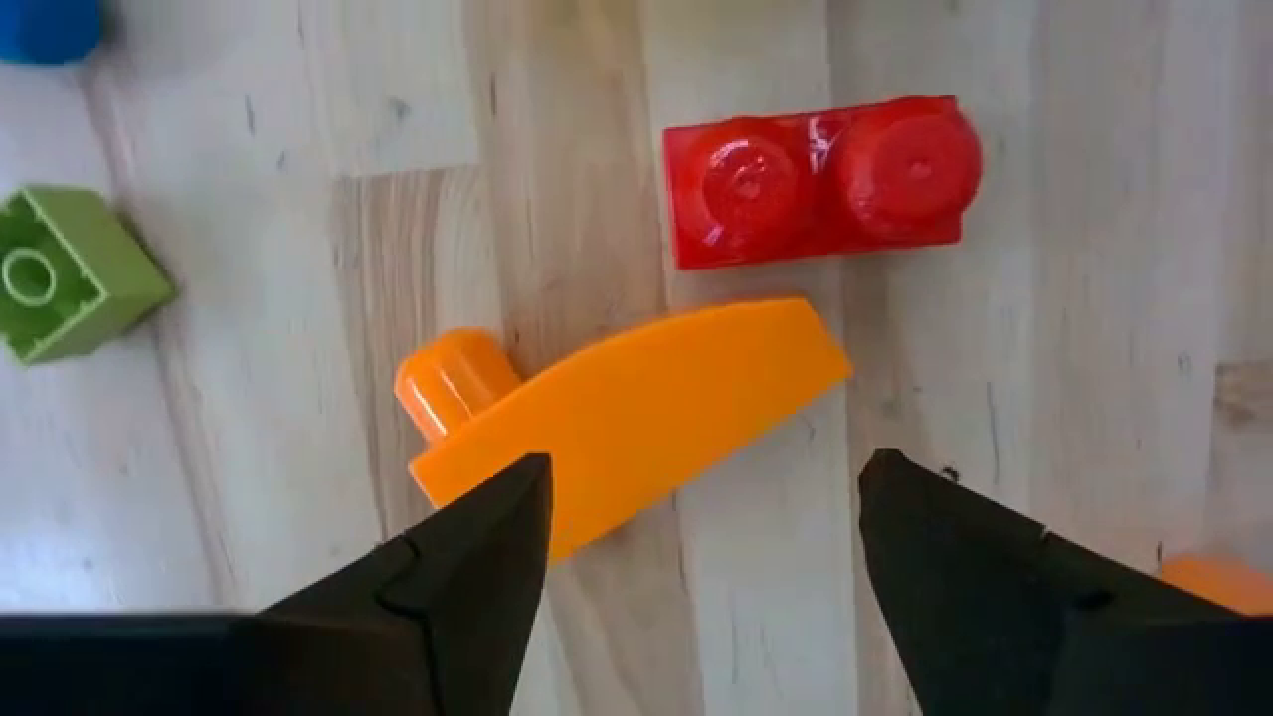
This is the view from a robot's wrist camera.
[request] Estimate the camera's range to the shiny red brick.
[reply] 0.127 meters
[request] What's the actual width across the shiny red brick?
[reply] 0.028 meters
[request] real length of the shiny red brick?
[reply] 0.061 meters
